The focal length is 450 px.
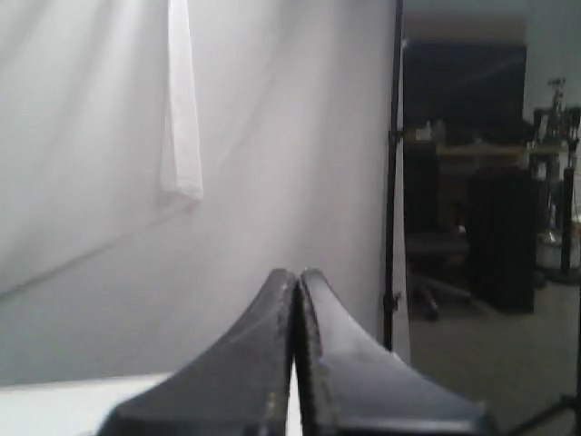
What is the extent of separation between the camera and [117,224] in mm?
1074

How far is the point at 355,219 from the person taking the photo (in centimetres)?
119.0

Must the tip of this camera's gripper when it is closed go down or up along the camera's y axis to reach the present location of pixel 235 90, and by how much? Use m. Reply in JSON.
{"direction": "up", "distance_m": 0.303}

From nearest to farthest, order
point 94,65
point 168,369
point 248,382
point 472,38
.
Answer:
point 248,382 → point 94,65 → point 168,369 → point 472,38

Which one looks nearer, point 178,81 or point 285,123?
point 178,81

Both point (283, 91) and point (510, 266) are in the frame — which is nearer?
point (283, 91)

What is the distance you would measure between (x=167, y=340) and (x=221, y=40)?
74.8 centimetres

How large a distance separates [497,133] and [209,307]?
2.85 metres

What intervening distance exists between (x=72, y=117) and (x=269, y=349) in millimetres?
1086

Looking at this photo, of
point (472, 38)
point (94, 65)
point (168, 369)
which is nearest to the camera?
point (94, 65)

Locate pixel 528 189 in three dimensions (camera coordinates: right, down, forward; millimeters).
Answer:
(1578, -70, 2985)

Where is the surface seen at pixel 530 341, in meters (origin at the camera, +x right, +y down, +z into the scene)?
(1.372, 0.810, 2.579)

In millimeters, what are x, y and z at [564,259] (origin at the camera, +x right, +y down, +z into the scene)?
(2113, 457, 3484)

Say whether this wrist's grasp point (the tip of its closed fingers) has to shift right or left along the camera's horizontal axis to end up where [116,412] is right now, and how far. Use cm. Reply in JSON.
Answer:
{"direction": "left", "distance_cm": 2.2}

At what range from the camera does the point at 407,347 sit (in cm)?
124.1

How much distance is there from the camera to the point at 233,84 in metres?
1.10

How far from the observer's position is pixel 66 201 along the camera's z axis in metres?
1.04

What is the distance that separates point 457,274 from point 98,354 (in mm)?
2809

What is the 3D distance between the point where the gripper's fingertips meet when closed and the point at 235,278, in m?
1.05

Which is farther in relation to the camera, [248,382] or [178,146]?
[178,146]

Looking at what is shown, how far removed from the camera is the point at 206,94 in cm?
108.8

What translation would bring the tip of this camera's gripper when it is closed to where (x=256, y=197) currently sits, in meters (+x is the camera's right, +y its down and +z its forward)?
(-0.088, -0.040, 1.020)

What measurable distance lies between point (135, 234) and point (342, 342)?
1.08 m

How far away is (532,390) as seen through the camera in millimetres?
2083

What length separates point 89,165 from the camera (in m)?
1.04

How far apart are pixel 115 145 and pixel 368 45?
0.68 meters

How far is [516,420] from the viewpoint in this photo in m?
1.86
